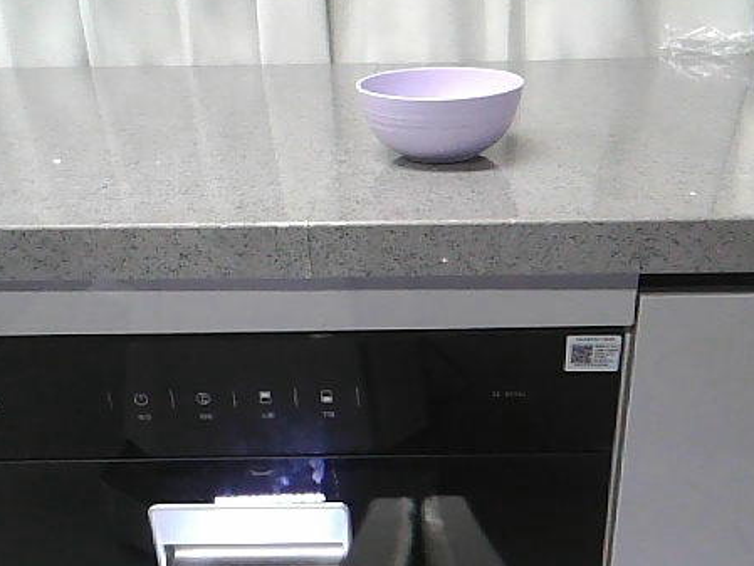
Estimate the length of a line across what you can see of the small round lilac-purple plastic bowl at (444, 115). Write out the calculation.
Real size ≈ 11.7 cm
Opposite edges: (365, 115), (514, 115)
Size in pixels = 514 − 365 = 149 px
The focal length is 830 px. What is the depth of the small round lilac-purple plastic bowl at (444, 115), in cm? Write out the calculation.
Depth = focal length × real size / size in pixels = 830 × 11.7 / 149 = 65.2 cm
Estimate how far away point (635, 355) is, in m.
0.617
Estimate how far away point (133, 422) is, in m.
0.657
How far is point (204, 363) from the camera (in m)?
0.631
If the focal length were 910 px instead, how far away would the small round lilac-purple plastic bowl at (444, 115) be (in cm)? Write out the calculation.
Depth = focal length × real size / size in pixels = 910 × 11.7 / 149 = 71.5 cm
